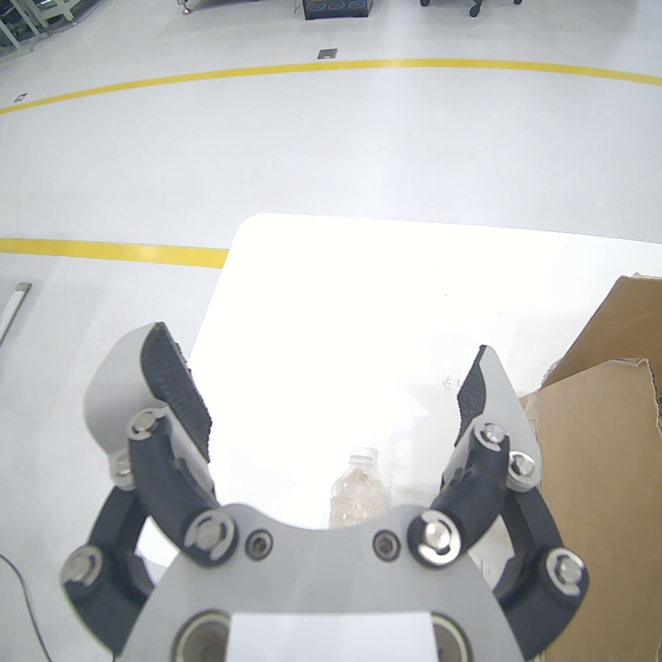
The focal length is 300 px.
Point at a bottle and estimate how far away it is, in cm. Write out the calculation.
Pixel: (360, 497)
Endpoints: (332, 488), (385, 488)
Size in the image = 385 - 332 = 53 px
True size ~ 6.8 cm
Distance = focal length * true size / size in the image = 300 * 6.8 / 53 = 38.5 cm
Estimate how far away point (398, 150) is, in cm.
140.4
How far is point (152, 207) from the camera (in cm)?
149.7
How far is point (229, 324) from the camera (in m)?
0.501
